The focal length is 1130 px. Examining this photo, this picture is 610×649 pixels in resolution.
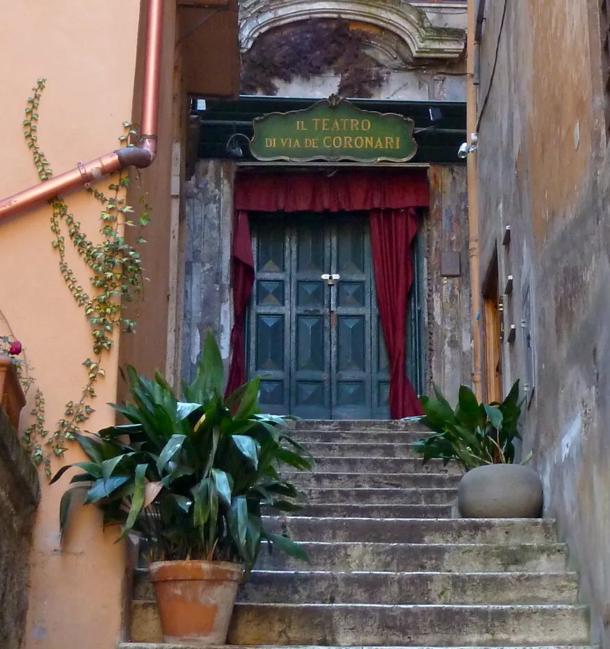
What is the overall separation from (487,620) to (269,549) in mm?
877

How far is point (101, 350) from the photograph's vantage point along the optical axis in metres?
4.53

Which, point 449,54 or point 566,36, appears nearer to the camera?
point 566,36

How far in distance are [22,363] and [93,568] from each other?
0.86 meters

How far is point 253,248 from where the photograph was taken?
1059cm

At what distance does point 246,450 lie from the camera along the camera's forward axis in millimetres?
4066

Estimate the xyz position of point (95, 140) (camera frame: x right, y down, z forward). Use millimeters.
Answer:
(-896, -790, 4859)

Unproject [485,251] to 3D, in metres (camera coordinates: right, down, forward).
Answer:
(1.35, -0.54, 8.48)

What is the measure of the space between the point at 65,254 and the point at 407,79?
6910 millimetres

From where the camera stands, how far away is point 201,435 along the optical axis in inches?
166

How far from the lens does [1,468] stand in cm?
376

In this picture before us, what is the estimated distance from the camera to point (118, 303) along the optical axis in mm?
4602

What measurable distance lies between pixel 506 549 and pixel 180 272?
485 cm

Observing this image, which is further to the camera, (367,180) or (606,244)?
(367,180)

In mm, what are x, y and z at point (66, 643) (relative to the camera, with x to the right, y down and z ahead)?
(-870, 1168, 4141)

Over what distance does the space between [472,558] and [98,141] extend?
2409 mm

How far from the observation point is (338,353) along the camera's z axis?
34.1 ft

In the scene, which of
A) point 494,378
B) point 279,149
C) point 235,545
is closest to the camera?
point 235,545

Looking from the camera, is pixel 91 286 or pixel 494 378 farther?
pixel 494 378

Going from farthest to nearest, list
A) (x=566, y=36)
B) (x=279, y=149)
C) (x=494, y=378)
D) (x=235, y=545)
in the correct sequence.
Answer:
(x=279, y=149) > (x=494, y=378) > (x=566, y=36) > (x=235, y=545)

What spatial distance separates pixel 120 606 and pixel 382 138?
7.00 meters

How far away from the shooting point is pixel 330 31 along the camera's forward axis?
1104 cm

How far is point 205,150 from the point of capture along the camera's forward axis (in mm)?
10523
